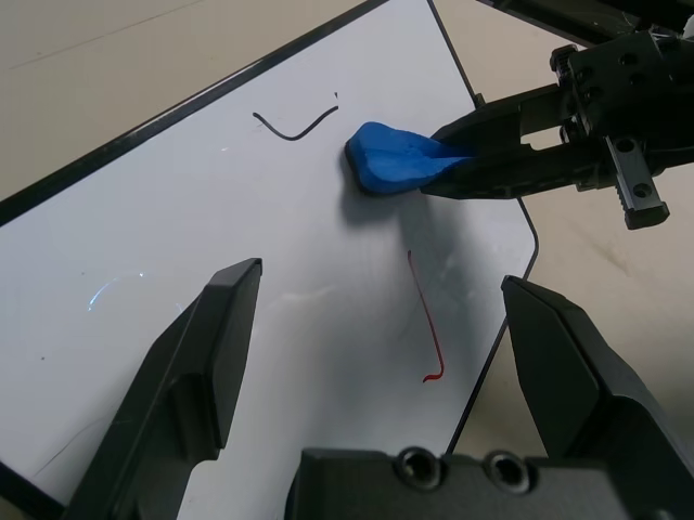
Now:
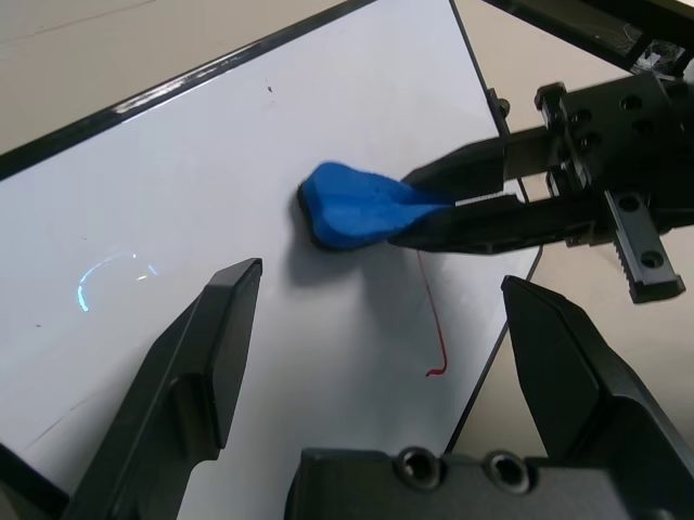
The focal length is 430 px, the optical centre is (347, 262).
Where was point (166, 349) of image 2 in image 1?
on the gripper
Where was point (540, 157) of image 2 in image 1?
moved
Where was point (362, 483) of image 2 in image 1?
on the gripper
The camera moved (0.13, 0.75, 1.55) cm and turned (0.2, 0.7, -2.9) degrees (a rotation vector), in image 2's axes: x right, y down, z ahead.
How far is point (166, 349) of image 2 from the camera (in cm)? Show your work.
Same point in image 1: it moves with the camera, so can't triangulate
Depth by eye: about 8.2 cm
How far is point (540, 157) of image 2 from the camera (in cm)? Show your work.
Same point in image 1: it moved, so can't triangulate
Depth by eye: about 17.8 cm
